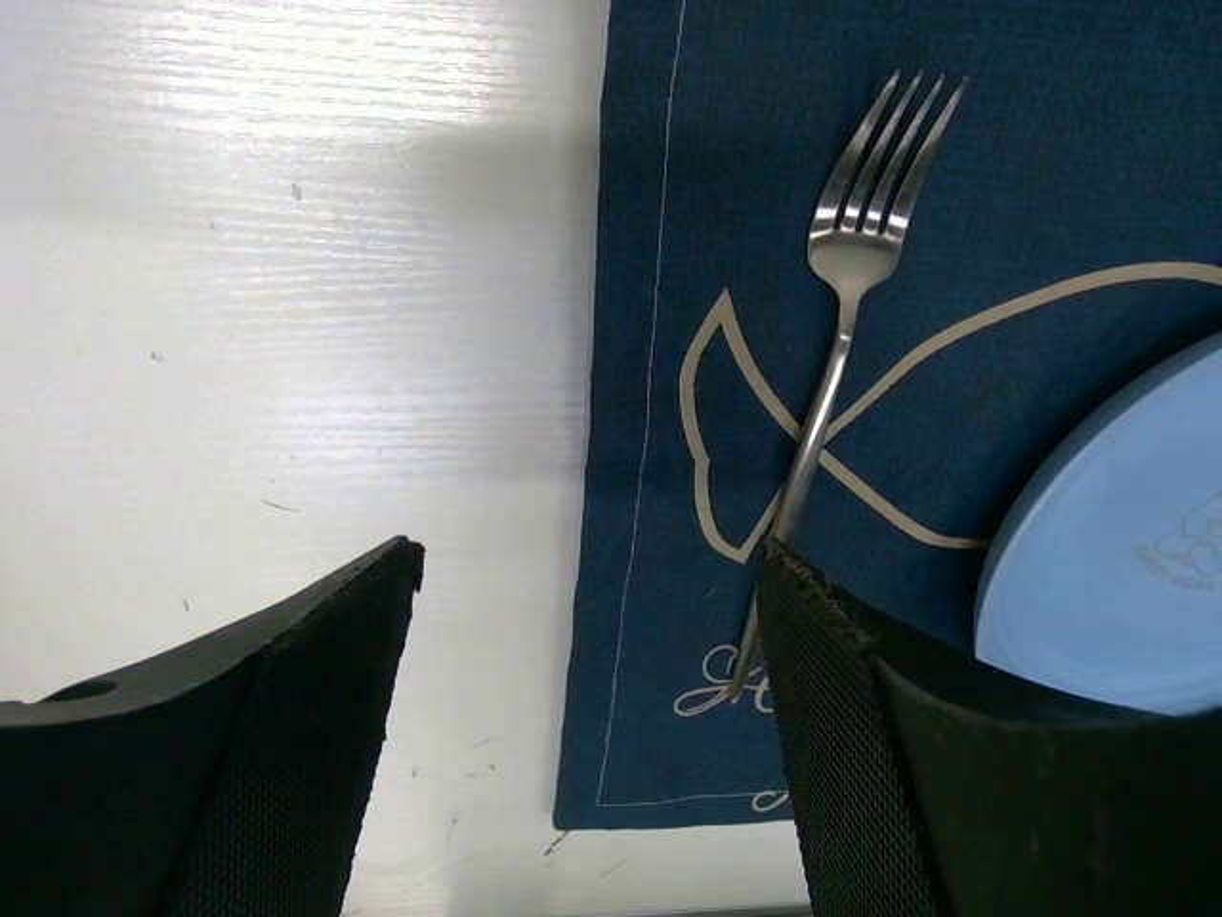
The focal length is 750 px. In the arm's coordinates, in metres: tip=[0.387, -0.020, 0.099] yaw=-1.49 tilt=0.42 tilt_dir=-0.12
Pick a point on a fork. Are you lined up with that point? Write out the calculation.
Fork: pixel (842, 325)
Going straight down, the gripper lands at: (567, 391)
Gap right in the image ~ 0.079 m
Gap up in the image ~ 0.022 m
Image right, in the arm's axes = (cos(yaw), sin(yaw)) = (cos(-1.49), sin(-1.49)) = (0.081, -0.997)
Image up, in the arm's axes = (-sin(yaw), cos(yaw)) = (0.997, 0.081)
Move = gap right * image right + gap up * image up = 0.079 * (0.081, -0.997) + 0.022 * (0.997, 0.081) = (0.028, -0.077) m
Goal = tip + move = (0.387, -0.020) + (0.028, -0.077) = (0.415, -0.097) m
Length of the move = sqrt(0.028**2 + (-0.077)**2) = 0.082 m
Lined up (within 0.02 m)? 0.082 >= 0.02, so no
